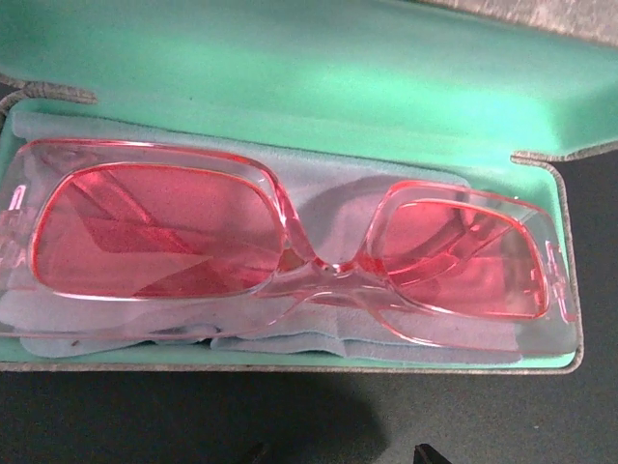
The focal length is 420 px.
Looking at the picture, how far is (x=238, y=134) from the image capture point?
0.359 ft

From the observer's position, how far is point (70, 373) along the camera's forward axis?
0.108 metres

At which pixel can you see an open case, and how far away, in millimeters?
(248, 366), 104 millimeters

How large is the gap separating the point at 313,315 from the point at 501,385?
7.0 centimetres

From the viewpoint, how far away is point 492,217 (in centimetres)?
11.4

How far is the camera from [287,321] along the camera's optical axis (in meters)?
0.099

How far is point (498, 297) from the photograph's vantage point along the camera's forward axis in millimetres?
109

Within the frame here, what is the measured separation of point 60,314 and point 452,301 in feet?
0.298

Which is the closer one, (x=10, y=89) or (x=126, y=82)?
(x=126, y=82)

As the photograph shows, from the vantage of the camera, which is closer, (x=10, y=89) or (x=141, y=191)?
(x=141, y=191)

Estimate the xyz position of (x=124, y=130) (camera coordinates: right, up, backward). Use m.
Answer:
(-0.044, 0.024, -0.105)

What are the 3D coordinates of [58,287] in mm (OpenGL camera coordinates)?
(-53, -12, -94)

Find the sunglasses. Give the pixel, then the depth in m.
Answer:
(276, 247), 0.101 m

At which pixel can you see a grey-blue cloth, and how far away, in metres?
(336, 198), 0.111 metres

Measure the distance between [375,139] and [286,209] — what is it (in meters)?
0.032

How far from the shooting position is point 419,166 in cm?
11.7

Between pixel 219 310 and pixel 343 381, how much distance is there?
0.146 feet

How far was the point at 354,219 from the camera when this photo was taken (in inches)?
4.30

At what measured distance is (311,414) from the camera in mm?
115
